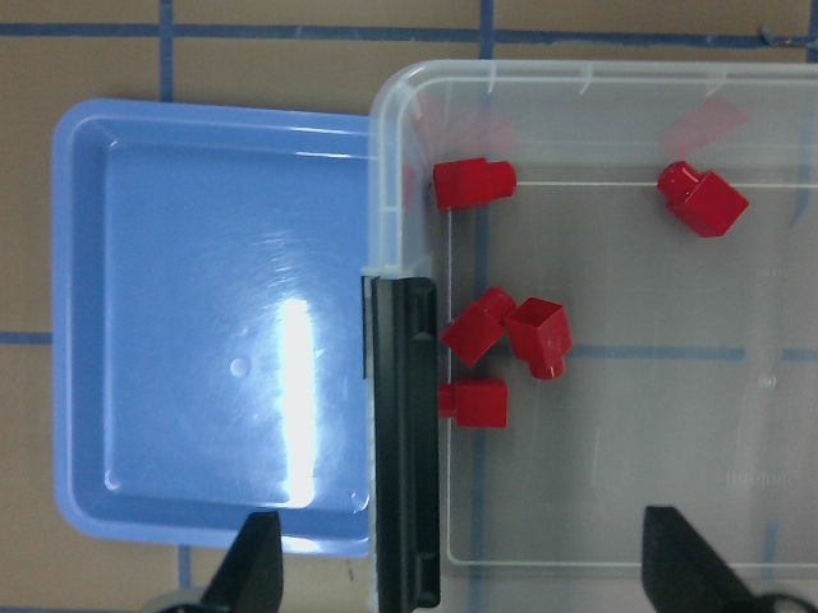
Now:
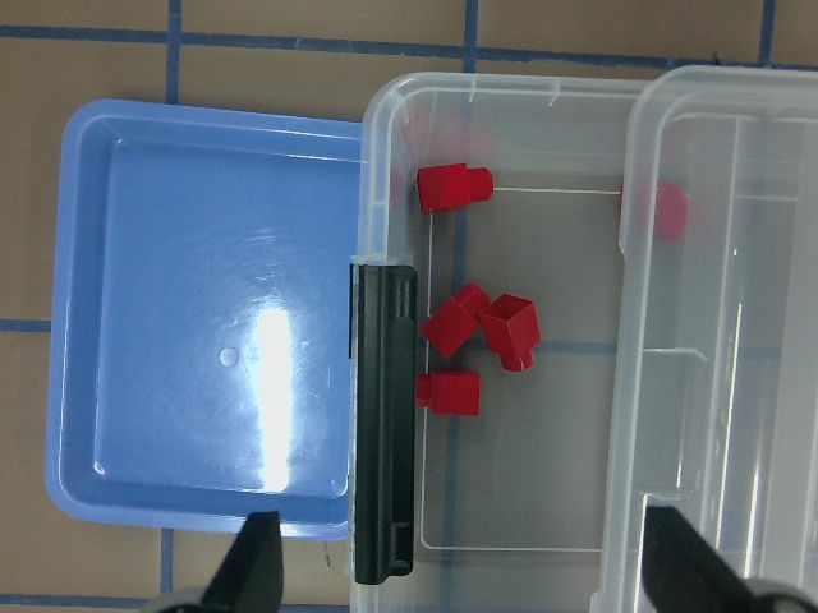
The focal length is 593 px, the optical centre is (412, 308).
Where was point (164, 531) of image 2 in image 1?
[181, 548]
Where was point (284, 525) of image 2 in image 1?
[306, 540]
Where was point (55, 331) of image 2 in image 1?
[57, 343]
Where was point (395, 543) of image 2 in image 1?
[421, 575]
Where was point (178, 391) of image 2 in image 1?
[189, 403]
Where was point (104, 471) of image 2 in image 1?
[115, 487]
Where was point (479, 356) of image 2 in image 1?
[506, 364]
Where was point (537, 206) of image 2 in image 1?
[565, 200]
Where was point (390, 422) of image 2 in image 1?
[408, 449]
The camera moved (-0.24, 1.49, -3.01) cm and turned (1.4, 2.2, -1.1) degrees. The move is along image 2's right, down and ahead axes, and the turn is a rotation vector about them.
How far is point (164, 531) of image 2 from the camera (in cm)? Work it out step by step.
Same point in image 1: (181, 548)
Lens distortion: small
Corrected for the turn = (181, 548) rotated by (-1.4, -2.2, 1.1) degrees = (147, 564)
Parallax in y = 564 - 531 = 33 px
Pixels from centre = 564 - 308 = 256 px
Depth = (focal length · move down - pixels from centre · move ahead) / parallax = (593 · 1.49 - 256 · (-3.01)) / 33 = (883.57 - (-770.56)) / 33 = 1654.13 / 33 = 50.1 cm
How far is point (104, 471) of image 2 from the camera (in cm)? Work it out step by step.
Same point in image 1: (115, 487)
Lens distortion: small
Corrected for the turn = (115, 487) rotated by (-1.4, -2.2, 1.1) degrees = (80, 501)
Parallax in y = 501 - 471 = 30 px
Pixels from centre = 501 - 308 = 193 px
Depth = (focal length · move down - pixels from centre · move ahead) / parallax = (593 · 1.49 - 193 · (-3.01)) / 30 = (883.57 - (-580.93)) / 30 = 1464.5 / 30 = 48.8 cm
